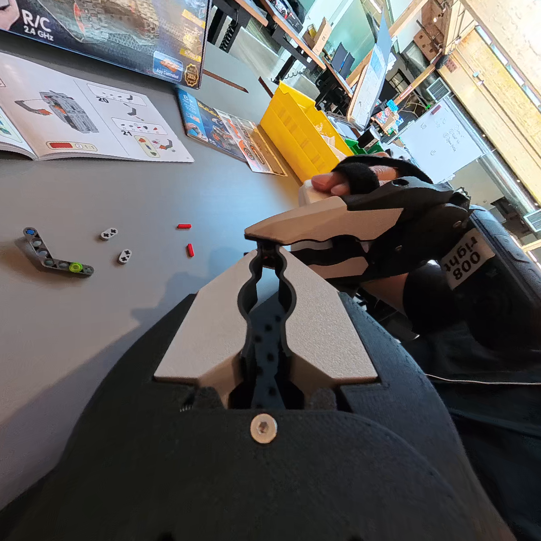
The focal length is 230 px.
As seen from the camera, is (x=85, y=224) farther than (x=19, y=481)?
Yes

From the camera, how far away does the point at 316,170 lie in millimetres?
549

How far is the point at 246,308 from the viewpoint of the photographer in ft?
0.33

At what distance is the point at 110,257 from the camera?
0.20 meters

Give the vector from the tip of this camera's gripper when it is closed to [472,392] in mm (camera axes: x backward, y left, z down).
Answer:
(-87, -214, 143)

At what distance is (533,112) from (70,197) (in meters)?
7.68

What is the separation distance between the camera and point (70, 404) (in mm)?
147

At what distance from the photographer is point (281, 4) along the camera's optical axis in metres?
2.03

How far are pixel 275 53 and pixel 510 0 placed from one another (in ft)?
13.11

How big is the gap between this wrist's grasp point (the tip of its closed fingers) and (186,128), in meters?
0.33

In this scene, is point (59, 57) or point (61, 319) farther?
point (59, 57)

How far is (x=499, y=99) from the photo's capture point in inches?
191.25

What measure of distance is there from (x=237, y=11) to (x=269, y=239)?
2.41 meters

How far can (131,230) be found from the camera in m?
0.23

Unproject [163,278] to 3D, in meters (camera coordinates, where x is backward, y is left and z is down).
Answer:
(-0.228, 0.107, 0.008)

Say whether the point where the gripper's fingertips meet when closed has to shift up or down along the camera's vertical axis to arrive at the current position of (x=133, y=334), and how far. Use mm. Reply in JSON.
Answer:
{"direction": "down", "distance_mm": 67}

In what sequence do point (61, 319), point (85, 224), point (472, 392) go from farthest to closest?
point (472, 392) > point (85, 224) > point (61, 319)

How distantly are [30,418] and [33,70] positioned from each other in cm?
32.9

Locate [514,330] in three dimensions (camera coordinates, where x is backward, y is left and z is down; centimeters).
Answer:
(-12.3, -13.2, 3.2)

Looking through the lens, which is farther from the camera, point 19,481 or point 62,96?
point 62,96

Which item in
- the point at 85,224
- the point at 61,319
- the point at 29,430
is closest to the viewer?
the point at 29,430

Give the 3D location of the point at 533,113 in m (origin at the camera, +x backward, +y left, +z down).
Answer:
(-4.575, -5.308, -3.155)

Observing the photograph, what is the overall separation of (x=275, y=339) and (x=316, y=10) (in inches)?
283.32

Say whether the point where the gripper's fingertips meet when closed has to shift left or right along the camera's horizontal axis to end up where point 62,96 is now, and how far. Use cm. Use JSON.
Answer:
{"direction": "left", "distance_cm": 22.4}

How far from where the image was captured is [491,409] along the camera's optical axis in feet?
0.72

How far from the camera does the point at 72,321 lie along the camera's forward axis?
0.17 metres

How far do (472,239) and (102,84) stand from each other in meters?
0.45
